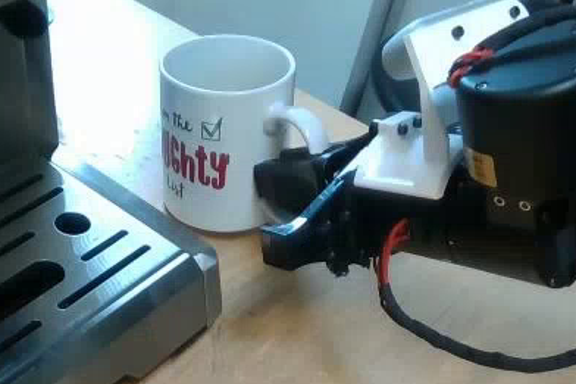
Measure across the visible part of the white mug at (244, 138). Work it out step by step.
Physical size ≈ 11.7 cm
Edge pixels: (242, 36), (247, 229)
Size in pixels = √((247 - 242)² + (229 - 36)²) = 193 px
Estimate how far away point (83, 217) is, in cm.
47.1
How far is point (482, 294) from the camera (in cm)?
56.5
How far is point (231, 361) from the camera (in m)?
0.49
